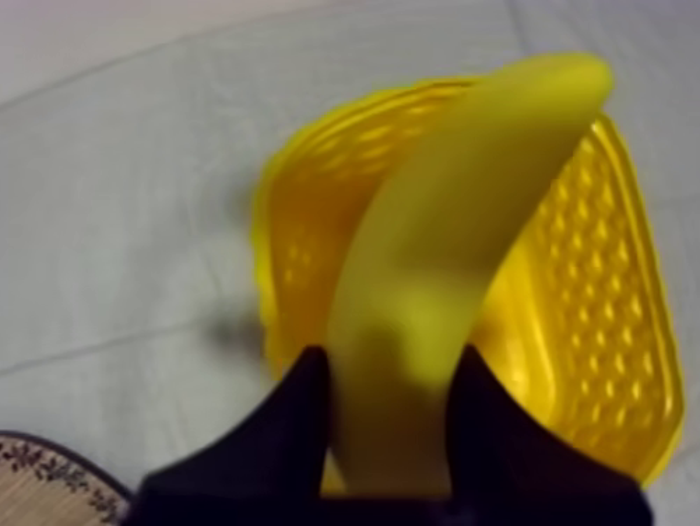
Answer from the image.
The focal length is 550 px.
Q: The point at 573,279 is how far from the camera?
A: 29.2 cm.
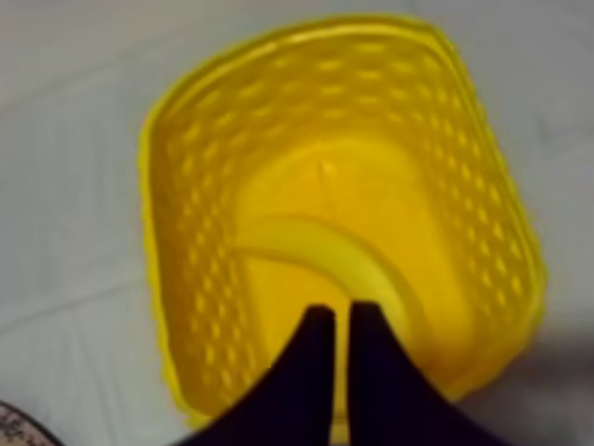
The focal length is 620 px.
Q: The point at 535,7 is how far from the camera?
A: 44.2 cm.
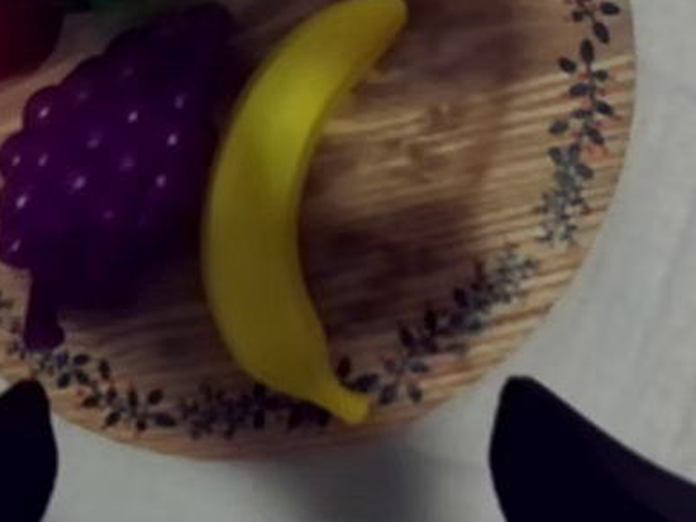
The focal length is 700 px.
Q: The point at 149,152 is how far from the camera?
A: 21.1 cm.
